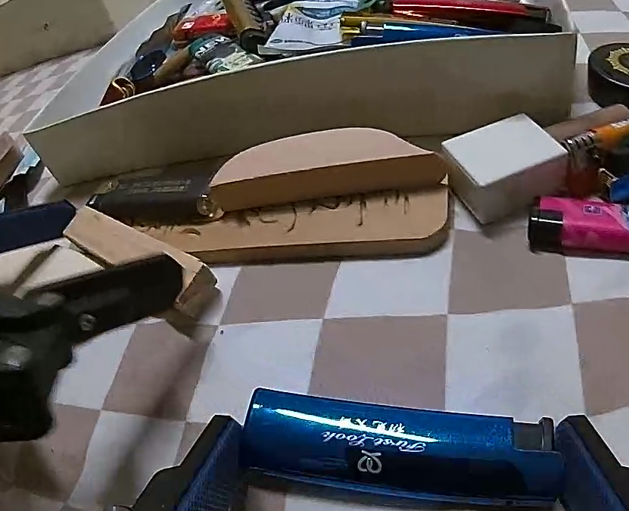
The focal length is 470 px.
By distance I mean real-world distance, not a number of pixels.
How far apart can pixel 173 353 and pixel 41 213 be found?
0.349ft

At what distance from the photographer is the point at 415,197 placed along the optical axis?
0.546 feet

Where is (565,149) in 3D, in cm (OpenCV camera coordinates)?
(9.0, -4.1, 15.0)

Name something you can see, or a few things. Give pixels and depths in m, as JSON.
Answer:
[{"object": "checked bed", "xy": [472, 338], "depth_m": 0.129}, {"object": "box", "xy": [320, 101], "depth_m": 0.196}, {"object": "blue lighter", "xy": [400, 453], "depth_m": 0.100}]

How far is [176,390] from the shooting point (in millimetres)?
147

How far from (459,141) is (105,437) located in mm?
166

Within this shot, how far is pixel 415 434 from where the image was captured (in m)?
0.10

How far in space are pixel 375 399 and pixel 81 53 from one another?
0.58m

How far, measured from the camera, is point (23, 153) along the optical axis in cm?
31.2

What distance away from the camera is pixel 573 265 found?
0.443 feet

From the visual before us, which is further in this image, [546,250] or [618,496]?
[546,250]

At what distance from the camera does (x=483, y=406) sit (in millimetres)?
113

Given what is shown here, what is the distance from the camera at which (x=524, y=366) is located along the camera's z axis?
0.12 meters

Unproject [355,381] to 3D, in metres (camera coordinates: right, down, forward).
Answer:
(0.011, 0.036, 0.130)

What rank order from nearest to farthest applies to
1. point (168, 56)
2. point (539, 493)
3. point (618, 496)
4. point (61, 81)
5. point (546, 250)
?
point (618, 496), point (539, 493), point (546, 250), point (168, 56), point (61, 81)

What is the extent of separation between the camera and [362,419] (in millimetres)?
107

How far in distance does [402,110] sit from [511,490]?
0.15 meters

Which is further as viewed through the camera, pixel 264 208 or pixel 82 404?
pixel 264 208
